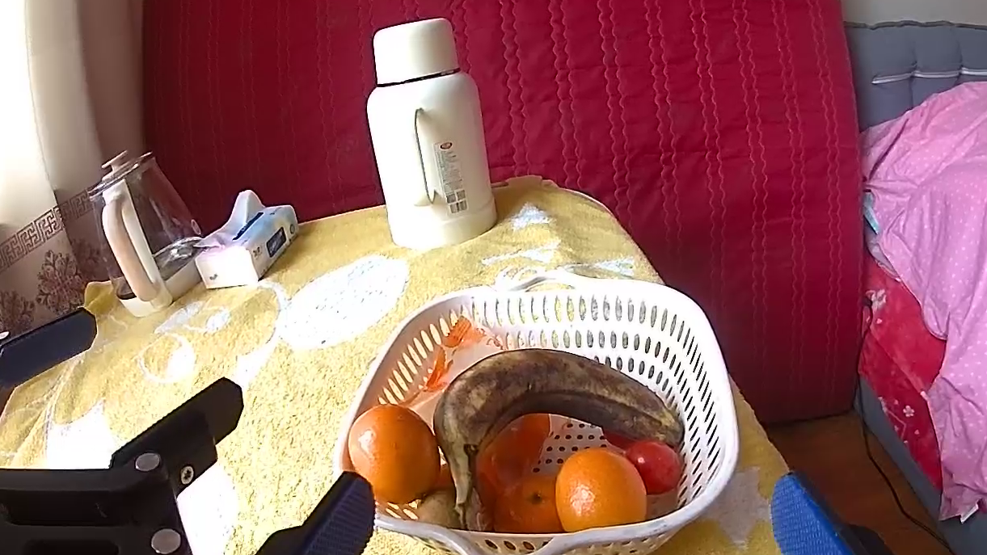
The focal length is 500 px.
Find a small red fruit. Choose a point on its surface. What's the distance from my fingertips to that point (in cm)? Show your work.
Where the fingertips would meet: pixel (571, 475), depth ≈ 12.9 cm
Small red fruit: pixel (653, 465), depth ≈ 21.6 cm
Forward = object depth - fingertip depth = 21.6 - 12.9 = 8.7 cm
Right of the fingertips ≈ 3.8 cm
Down from the fingertips ≈ 2.1 cm
Straight-line distance = sqrt(forward^2 + right^2 + down^2) = sqrt(8.7^2 + 3.8^2 + 2.1^2) = 9.7 cm
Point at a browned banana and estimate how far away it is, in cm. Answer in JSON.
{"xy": [550, 399], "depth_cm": 22.6}
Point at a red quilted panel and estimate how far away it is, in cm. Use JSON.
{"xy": [494, 11], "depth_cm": 86.2}
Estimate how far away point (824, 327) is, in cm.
111.0
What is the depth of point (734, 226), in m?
1.020
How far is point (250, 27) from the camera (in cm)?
79.7
